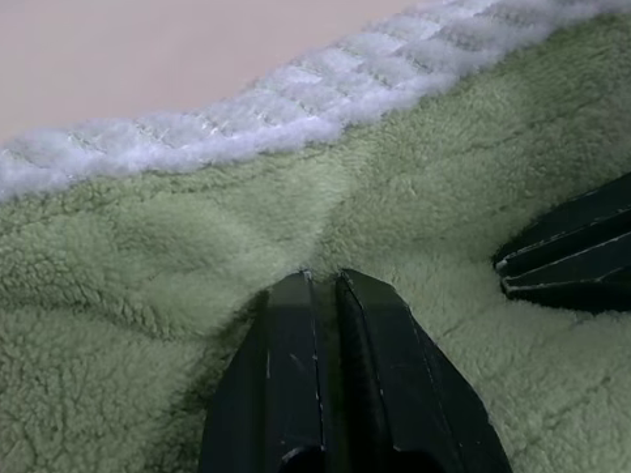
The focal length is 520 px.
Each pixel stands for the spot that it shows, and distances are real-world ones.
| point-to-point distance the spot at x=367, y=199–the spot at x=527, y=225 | 1.4 inches |
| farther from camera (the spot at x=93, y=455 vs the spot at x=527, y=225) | the spot at x=527, y=225 |
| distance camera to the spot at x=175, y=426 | 2.9 inches |
